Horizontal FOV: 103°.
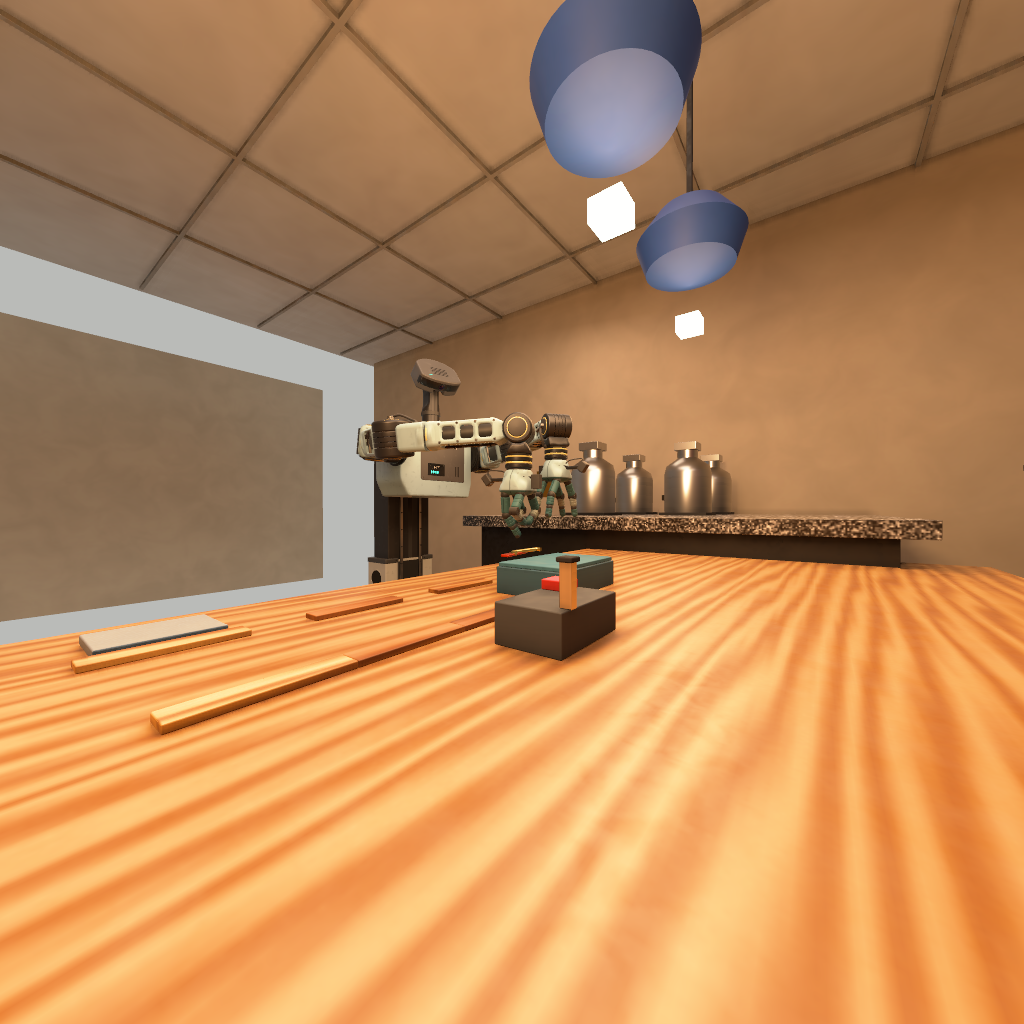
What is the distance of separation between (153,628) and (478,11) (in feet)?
7.597

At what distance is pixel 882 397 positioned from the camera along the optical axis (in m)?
2.299

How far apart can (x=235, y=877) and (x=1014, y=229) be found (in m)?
3.539

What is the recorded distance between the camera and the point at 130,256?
3025mm

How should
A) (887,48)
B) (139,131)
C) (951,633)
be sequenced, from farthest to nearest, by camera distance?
(139,131)
(887,48)
(951,633)

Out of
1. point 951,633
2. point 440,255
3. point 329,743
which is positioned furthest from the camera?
point 440,255

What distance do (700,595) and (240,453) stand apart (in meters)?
6.379

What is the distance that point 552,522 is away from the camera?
169.2 cm

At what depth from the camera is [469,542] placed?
4.225m

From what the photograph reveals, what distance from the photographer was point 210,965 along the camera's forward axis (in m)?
0.138

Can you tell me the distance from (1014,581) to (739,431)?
6.621ft

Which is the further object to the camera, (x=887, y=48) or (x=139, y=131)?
(x=139, y=131)

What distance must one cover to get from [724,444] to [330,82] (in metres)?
2.856

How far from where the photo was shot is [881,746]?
0.874 ft

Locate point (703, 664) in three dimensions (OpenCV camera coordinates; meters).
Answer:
(0.193, 0.153, 0.408)

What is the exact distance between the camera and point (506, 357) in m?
3.924

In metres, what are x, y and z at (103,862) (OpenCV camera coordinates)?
(-0.180, 0.154, 0.179)

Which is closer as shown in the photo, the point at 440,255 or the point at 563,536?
the point at 563,536

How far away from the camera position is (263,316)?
3.960 m

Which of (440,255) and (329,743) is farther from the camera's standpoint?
(440,255)

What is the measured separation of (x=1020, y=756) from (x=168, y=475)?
21.435 ft

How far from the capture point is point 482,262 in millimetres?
3100

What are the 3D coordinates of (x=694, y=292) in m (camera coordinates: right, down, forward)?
(1.303, -1.567, 2.898)
